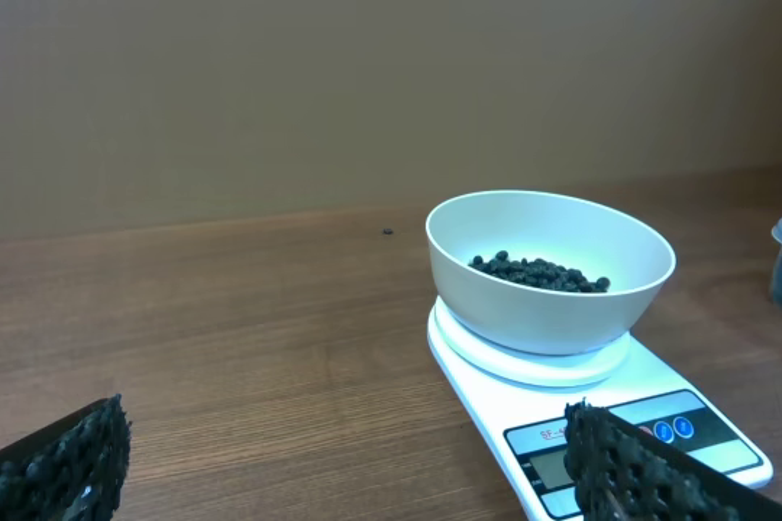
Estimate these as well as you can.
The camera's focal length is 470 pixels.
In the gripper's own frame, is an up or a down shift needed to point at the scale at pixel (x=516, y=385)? Down
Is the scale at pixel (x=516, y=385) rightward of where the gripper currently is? Yes
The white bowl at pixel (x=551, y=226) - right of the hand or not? Yes
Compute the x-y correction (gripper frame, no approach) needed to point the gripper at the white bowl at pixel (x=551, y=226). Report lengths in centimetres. Right by 16.5 centimeters / down by 7.7 centimeters
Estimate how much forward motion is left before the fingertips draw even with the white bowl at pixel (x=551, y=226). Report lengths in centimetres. Approx. 30.1 centimeters
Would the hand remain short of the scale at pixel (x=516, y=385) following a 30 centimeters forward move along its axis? No
